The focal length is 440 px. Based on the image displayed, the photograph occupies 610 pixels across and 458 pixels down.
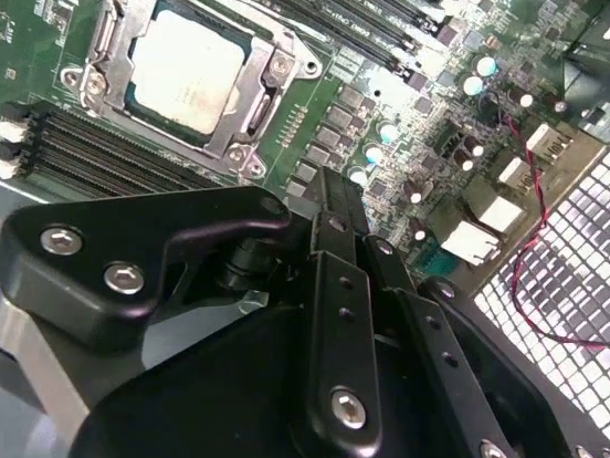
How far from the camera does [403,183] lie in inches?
8.77

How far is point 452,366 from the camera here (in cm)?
8.6

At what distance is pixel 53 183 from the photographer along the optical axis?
0.221 m

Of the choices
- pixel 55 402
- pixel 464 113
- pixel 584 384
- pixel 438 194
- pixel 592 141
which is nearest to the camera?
pixel 55 402

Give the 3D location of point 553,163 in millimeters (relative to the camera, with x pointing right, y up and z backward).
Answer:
(114, 30, -199)

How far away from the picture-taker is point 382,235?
9.40 inches

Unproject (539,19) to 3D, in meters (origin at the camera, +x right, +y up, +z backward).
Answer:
(0.101, 0.090, -0.184)

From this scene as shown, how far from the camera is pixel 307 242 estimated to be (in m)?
0.117

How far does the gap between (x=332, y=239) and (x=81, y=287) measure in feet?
0.211

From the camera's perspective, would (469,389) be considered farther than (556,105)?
No

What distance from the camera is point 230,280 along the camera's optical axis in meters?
0.112

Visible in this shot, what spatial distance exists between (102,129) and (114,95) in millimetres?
22

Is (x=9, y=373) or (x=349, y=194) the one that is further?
(x=349, y=194)

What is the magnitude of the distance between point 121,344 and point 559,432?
0.083m

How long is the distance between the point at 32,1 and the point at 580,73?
24.1 centimetres

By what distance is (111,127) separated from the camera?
0.685 feet

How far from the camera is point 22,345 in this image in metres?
0.072

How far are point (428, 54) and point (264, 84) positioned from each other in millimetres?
71

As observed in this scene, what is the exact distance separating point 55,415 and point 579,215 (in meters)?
0.186

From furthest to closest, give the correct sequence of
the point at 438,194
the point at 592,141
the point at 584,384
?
1. the point at 438,194
2. the point at 592,141
3. the point at 584,384

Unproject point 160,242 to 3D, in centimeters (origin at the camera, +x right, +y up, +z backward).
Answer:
(-2.8, -0.3, -8.4)

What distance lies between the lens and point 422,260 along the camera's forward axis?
24.4 cm

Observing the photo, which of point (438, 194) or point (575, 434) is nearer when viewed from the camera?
point (575, 434)
